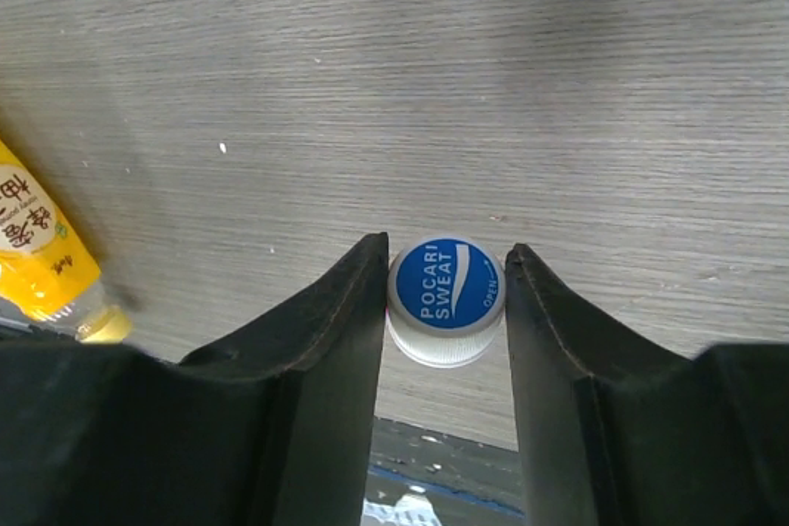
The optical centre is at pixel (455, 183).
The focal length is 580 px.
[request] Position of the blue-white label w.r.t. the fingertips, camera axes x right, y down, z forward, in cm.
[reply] 0.1, 0.5, -1.1
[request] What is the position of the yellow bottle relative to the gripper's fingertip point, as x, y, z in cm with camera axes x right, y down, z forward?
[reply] -24.6, 3.0, 19.1
